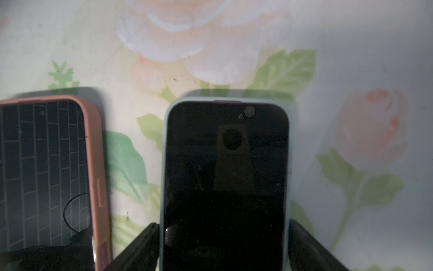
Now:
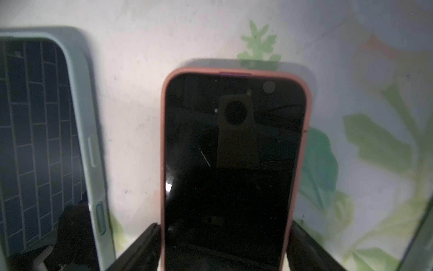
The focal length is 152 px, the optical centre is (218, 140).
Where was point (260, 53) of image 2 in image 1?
[64, 82]
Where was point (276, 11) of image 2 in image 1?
[69, 51]
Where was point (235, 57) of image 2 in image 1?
[47, 88]
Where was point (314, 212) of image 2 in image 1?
[136, 207]
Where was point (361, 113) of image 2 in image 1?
[148, 113]
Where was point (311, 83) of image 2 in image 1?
[105, 97]
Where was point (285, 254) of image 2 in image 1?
on the gripper
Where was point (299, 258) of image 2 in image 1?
on the gripper
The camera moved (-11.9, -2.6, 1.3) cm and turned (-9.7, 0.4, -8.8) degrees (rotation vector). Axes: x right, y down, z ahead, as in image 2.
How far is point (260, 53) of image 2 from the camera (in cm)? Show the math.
In image 1: (64, 82)
Lens distortion: small, but non-square pixels can throw off triangulation
Depth by eye: about 8.0 cm
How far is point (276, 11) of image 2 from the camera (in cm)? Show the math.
In image 1: (69, 51)
Lens distortion: small, but non-square pixels can throw off triangulation
Depth by eye: about 7.6 cm
